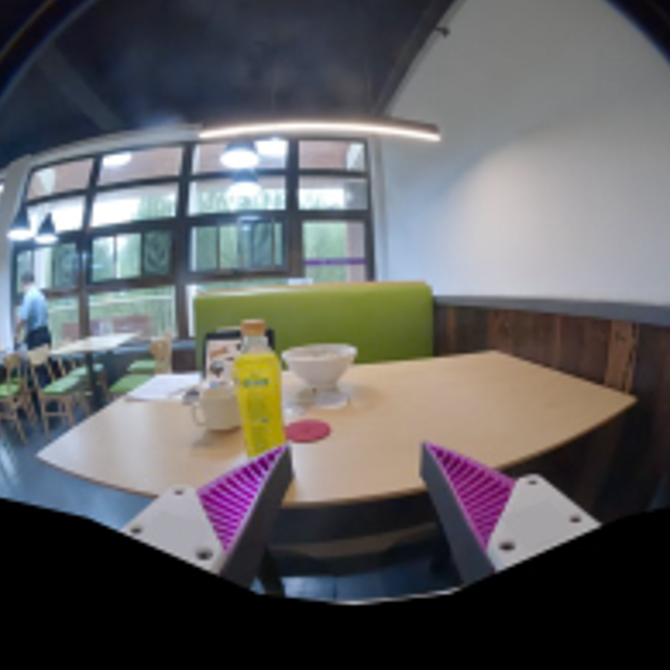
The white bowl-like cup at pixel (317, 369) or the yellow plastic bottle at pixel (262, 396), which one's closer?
The yellow plastic bottle.
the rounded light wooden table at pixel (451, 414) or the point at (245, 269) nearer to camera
The rounded light wooden table at pixel (451, 414).
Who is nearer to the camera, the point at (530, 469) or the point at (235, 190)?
The point at (530, 469).
